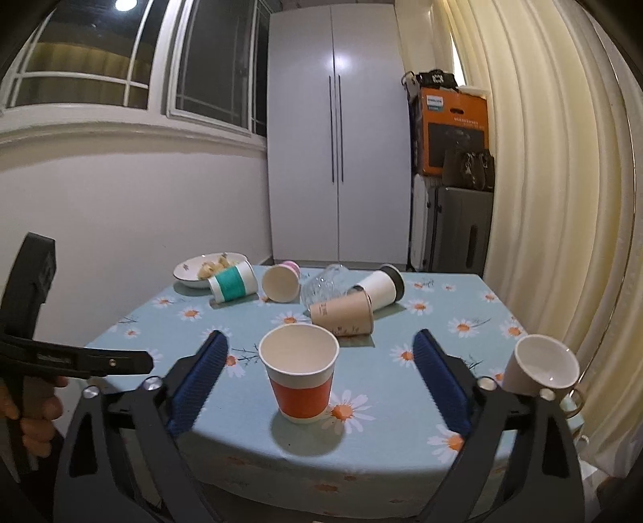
- nearer item, the orange-banded paper cup at (297,355) vs the brown paper cup at (347,315): The orange-banded paper cup.
- gripper opening for the pink cup at (280,282): 0.074 meters.
- the pink cup at (280,282) camera depth: 0.477 meters.
- width (the teal-banded cup at (237,282)): 0.064 meters.
